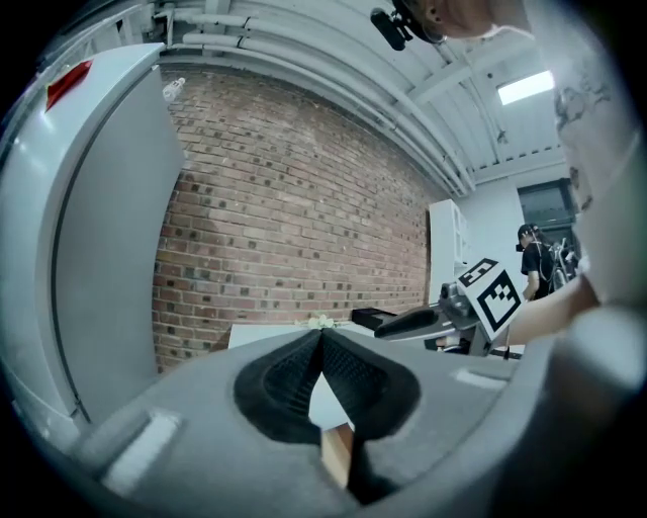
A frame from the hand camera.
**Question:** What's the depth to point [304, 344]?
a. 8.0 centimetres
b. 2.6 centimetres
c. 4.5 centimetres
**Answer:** a.

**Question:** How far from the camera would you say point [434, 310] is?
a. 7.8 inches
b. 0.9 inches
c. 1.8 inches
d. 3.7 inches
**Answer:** a.

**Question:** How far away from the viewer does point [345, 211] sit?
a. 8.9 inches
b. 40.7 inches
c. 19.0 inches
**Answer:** b.

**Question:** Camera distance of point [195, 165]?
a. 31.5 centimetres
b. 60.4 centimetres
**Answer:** b.

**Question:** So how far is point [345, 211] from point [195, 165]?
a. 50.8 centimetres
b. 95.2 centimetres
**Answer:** b.

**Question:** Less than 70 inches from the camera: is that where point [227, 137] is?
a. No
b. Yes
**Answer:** b.

